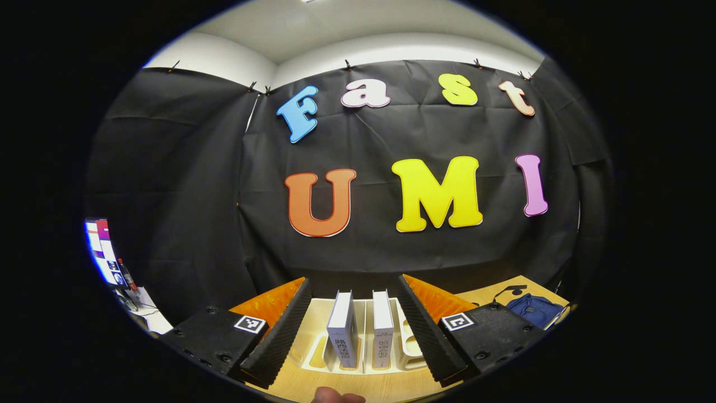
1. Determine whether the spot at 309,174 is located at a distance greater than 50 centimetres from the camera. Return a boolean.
true
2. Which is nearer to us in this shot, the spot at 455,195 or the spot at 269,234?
spot at 455,195
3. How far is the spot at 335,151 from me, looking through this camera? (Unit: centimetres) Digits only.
64.7
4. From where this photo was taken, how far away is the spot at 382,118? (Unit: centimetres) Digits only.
60.0
